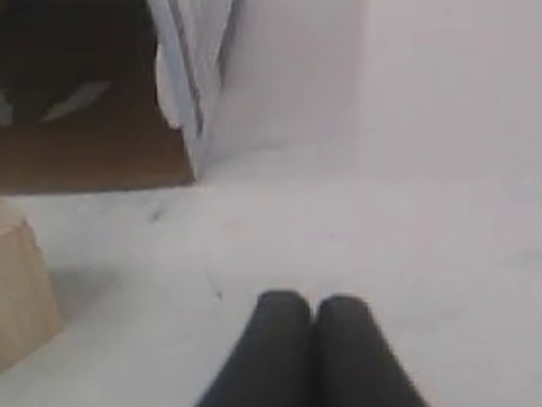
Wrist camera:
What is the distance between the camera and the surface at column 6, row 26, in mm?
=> 685mm
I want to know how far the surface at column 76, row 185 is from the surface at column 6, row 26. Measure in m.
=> 0.22m
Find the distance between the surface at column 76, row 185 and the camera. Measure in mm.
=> 519mm
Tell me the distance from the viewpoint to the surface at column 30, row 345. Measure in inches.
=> 17in
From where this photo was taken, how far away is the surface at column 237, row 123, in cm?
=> 56cm
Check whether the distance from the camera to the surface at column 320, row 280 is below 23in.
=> Yes
